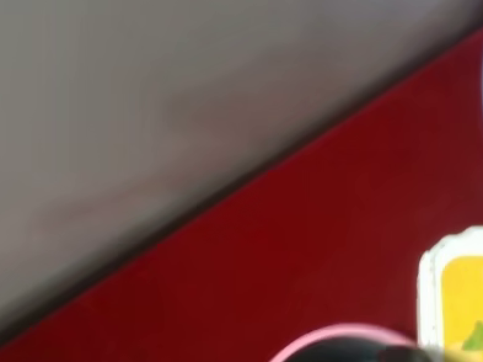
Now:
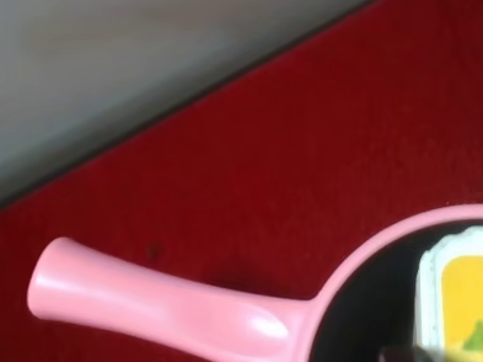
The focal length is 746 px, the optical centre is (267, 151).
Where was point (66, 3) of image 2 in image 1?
[53, 188]
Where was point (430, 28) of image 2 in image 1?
[303, 167]
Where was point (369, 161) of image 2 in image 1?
[270, 265]
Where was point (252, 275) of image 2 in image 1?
[197, 354]
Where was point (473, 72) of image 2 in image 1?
[333, 196]
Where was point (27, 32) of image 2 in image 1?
[27, 209]
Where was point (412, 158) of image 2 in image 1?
[298, 260]
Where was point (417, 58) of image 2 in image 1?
[296, 188]
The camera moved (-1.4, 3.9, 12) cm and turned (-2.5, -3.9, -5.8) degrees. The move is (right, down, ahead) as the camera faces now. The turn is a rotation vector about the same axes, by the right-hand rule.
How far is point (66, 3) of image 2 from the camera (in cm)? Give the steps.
Match in image 1: (53, 188)
Lens distortion: small
Without the rotation = (53, 188) rotated by (2.5, 3.9, 5.8) degrees = (106, 136)
Disparity in y = 136 - 3 = 133 px
Pixels from centre = 136 - 151 = -15 px
Depth = (focal length * move down - pixels from centre * move ahead) / disparity = (746 * 3.9 - (-15) * 12) / 133 = (2909.4 - (-180)) / 133 = 3089.4 / 133 = 23.2 cm
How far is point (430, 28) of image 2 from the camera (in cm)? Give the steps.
Match in image 1: (303, 167)
Lens distortion: small
Without the rotation = (303, 167) rotated by (2.5, 3.9, 5.8) degrees = (354, 141)
Disparity in y = 141 - 28 = 113 px
Pixels from centre = 141 - 151 = -10 px
Depth = (focal length * move down - pixels from centre * move ahead) / disparity = (746 * 3.9 - (-10) * 12) / 113 = (2909.4 - (-120)) / 113 = 3029.4 / 113 = 26.8 cm
